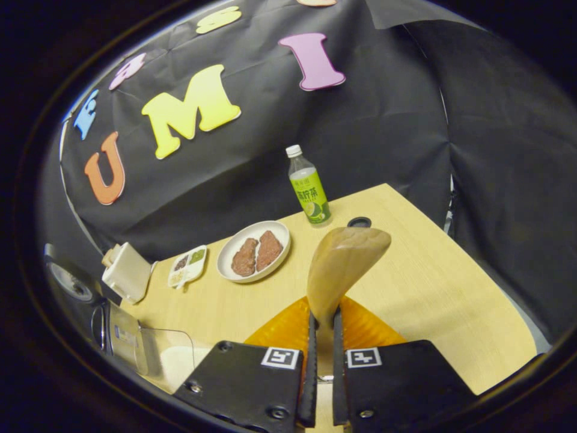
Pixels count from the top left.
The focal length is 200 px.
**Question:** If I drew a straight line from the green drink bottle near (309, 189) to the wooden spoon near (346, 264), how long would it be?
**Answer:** 332 mm

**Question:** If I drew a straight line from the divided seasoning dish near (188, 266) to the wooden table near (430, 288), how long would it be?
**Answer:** 610 mm

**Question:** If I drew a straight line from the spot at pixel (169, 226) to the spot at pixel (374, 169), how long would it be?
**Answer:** 845 mm

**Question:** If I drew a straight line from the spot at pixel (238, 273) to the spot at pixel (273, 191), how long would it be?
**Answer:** 366 mm

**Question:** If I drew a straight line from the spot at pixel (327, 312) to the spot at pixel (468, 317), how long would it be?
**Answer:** 227 mm

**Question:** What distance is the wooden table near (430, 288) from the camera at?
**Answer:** 208 mm

